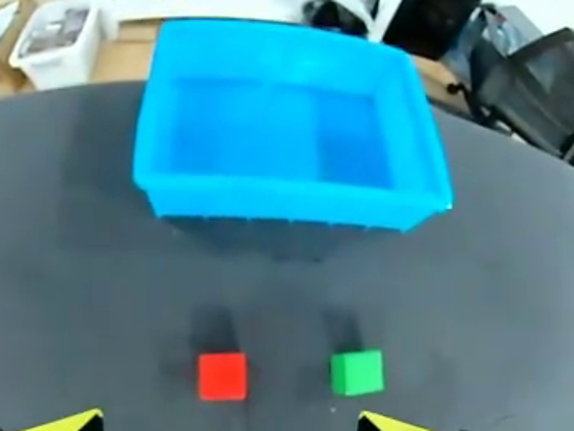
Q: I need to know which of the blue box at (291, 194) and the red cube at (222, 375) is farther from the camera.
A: blue box
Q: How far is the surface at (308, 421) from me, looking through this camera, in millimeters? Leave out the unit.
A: 231
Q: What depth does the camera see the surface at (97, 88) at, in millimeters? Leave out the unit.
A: 304
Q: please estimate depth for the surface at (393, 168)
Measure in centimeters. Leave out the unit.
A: 32.7
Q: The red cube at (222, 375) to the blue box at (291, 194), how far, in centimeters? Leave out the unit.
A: 12.9
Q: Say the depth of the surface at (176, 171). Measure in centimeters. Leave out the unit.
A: 28.3
